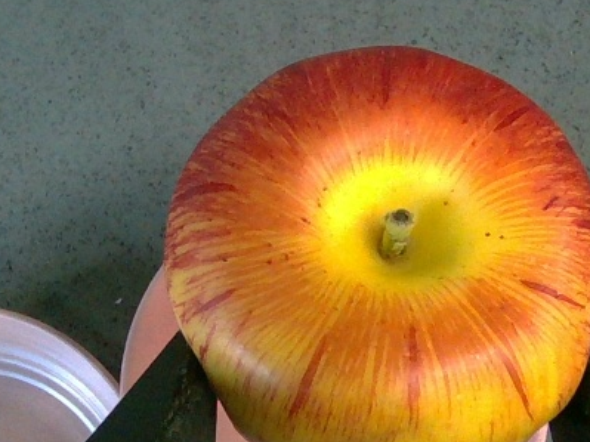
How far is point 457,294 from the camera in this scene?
77mm

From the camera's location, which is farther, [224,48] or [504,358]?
[224,48]

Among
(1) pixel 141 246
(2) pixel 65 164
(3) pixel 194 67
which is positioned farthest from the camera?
(3) pixel 194 67

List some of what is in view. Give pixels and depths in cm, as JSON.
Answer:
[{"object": "apple", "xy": [389, 268], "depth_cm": 8.3}]

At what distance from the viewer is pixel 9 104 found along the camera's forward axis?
12.45 inches

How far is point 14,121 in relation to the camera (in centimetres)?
31.1

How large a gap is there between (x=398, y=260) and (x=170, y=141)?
0.231 meters

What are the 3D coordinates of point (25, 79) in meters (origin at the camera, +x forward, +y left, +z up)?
(0.324, 0.147, 0.078)

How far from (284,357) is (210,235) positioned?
2.0 centimetres

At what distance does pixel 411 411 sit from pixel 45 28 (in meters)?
0.340

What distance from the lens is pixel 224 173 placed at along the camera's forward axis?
3.42 inches

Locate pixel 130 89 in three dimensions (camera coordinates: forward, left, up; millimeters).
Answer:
(315, 87, 70)

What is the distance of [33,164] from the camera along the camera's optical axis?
0.297 meters

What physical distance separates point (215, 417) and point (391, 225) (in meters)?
0.036

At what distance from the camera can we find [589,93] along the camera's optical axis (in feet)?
0.958

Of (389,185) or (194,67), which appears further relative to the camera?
(194,67)

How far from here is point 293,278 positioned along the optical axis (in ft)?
0.261

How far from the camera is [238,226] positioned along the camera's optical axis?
0.083 meters
